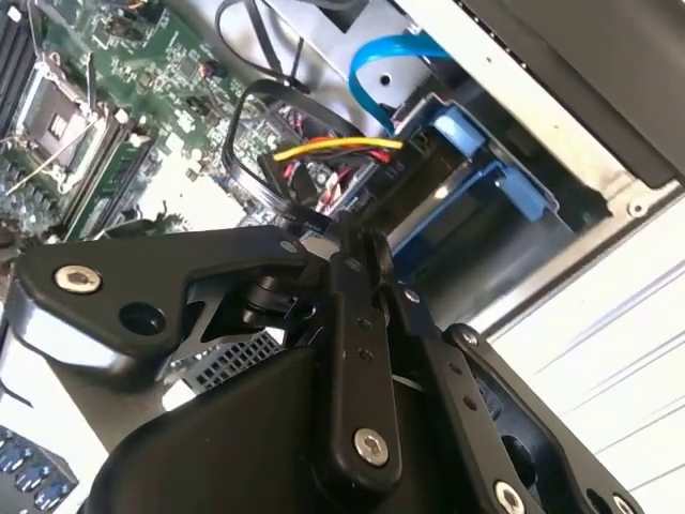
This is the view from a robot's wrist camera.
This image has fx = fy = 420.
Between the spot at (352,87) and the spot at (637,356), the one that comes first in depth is the spot at (352,87).
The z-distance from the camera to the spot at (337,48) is 20 centimetres.
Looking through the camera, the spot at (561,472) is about 8 centimetres away.
